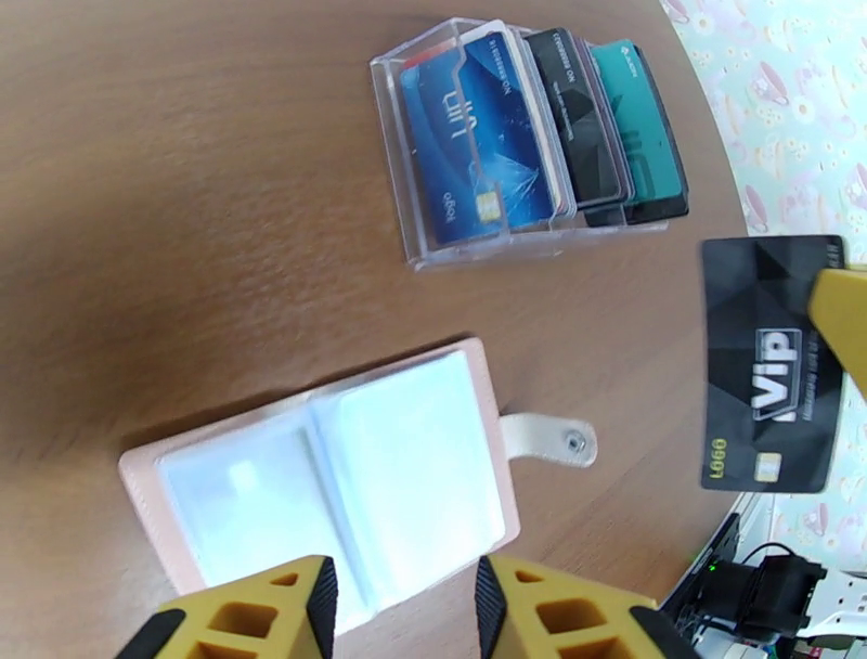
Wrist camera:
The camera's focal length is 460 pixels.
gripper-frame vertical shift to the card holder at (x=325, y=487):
Down 4.3 cm
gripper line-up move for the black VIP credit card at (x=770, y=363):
Right 11.0 cm and up 2.8 cm
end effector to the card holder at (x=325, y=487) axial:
6.5 cm
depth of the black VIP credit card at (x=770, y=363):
10.9 cm
